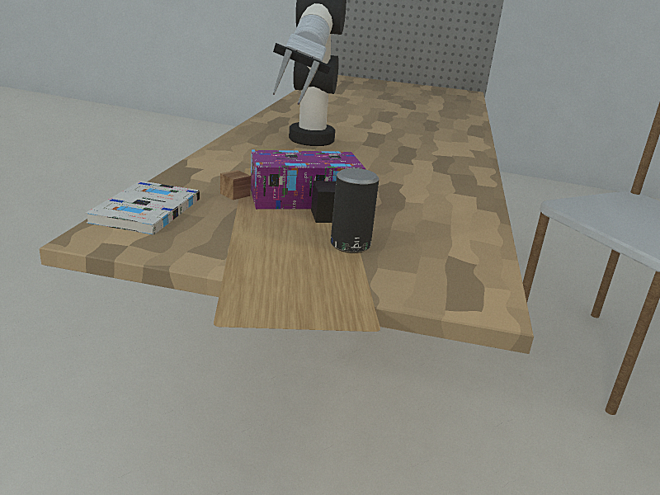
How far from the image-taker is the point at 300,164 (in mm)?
1045

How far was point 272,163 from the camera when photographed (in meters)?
1.036

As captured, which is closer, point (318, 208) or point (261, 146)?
point (318, 208)

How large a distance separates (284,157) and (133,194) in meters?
0.278

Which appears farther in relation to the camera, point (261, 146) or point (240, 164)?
point (261, 146)

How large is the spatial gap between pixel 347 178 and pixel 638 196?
4.363ft

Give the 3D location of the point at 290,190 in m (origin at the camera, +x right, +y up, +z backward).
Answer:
(-0.071, 0.104, -1.045)

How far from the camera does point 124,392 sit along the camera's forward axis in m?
1.475

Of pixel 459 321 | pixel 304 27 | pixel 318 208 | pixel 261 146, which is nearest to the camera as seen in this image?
pixel 459 321

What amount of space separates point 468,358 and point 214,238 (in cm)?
107.0

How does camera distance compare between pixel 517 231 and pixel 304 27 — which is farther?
pixel 517 231

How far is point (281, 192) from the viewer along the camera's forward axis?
1.043 meters

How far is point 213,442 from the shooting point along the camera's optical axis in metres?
1.345

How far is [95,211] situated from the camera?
93.5 centimetres

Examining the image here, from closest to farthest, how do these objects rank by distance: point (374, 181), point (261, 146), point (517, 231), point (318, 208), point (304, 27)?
1. point (374, 181)
2. point (318, 208)
3. point (304, 27)
4. point (261, 146)
5. point (517, 231)

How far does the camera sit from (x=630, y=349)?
4.826ft

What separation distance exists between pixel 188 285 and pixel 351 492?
0.690m

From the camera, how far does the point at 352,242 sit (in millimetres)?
902

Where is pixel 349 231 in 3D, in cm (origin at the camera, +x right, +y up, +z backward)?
(3.0, 2.5, -89.4)

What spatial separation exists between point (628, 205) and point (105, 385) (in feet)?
5.126

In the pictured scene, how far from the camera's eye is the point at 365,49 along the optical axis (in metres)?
2.478

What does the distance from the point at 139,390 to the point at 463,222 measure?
0.942 meters

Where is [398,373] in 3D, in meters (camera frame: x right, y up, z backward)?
(0.196, -0.358, -1.642)
